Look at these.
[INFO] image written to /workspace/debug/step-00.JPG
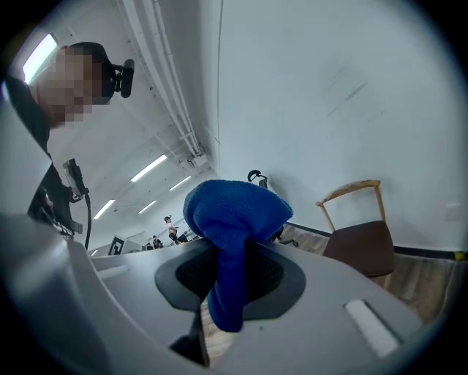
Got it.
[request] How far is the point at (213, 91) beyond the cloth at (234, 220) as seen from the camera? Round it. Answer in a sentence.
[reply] The point at (213, 91) sits deeper in the scene than the cloth at (234, 220), by 1.2m.
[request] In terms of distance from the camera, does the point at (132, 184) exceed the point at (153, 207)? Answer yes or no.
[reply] no
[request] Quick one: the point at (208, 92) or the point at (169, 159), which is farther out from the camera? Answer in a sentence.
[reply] Comparing the point at (169, 159) with the point at (208, 92), the object at greater depth is the point at (169, 159).
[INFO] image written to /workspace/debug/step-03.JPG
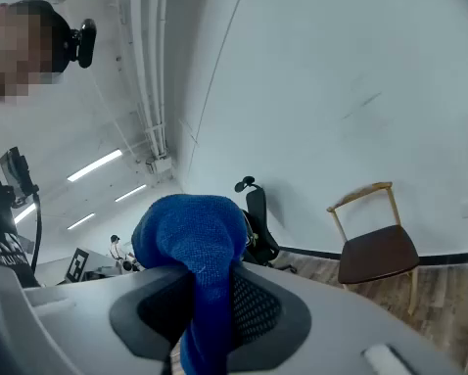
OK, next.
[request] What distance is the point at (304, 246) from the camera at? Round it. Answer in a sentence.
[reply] The point at (304, 246) sits 1.5m from the camera.
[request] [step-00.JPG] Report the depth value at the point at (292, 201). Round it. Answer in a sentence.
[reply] The scene depth at the point at (292, 201) is 1.3m.
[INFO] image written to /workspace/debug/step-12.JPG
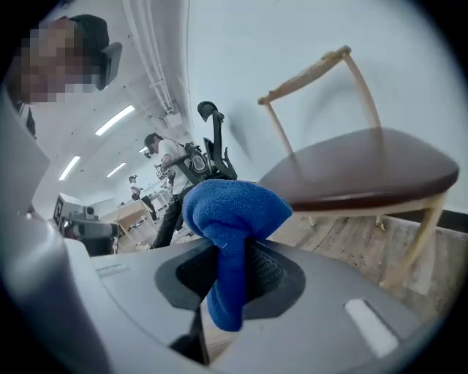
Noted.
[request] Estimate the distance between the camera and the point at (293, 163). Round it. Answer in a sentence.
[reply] The depth of the point at (293, 163) is 0.3m.
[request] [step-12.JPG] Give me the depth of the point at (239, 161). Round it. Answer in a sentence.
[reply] In camera coordinates, the point at (239, 161) has a depth of 1.6m.
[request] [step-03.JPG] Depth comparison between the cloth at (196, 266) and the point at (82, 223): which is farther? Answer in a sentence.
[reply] Between the cloth at (196, 266) and the point at (82, 223), the object deeper in the scene is the point at (82, 223).
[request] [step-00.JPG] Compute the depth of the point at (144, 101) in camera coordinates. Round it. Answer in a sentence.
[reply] The scene depth at the point at (144, 101) is 1.7m.
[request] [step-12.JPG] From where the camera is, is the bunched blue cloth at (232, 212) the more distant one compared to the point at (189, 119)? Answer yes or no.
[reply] no
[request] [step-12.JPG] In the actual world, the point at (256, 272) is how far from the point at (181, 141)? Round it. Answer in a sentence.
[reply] The direct distance between the point at (256, 272) and the point at (181, 141) works out to 6.4m.
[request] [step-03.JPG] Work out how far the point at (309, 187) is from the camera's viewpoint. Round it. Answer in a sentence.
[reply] Relative to the camera, the point at (309, 187) sits at a depth of 1.2m.
